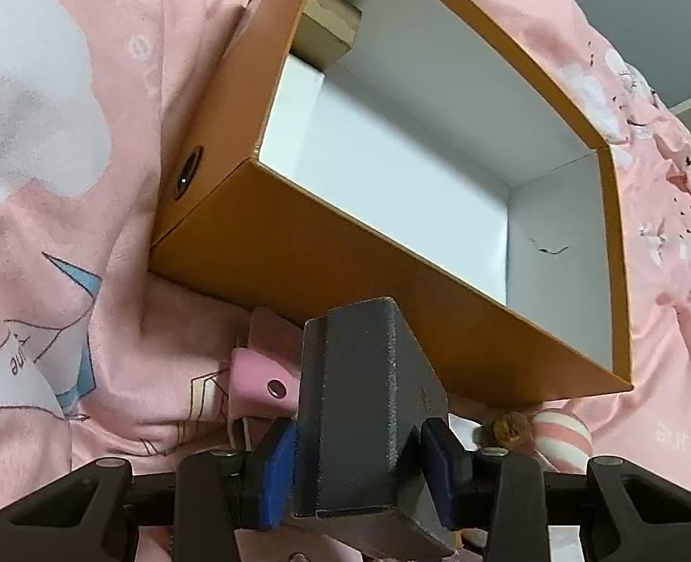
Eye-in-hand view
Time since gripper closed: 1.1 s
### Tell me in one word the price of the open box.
Unknown

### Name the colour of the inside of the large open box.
The inside of the large open box is white.

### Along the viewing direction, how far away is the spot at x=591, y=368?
In camera coordinates, the spot at x=591, y=368 has a depth of 28.5cm.

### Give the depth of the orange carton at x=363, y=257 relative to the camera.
The orange carton at x=363, y=257 sits 20.6cm from the camera.

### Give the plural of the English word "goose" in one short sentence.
The plural of "goose" is "geese".

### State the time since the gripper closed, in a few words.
1.1 s

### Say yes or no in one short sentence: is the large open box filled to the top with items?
No, the large open box is mostly empty.

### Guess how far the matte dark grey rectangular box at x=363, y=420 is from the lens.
From the viewpoint of this photo, the matte dark grey rectangular box at x=363, y=420 is 13.6cm away.

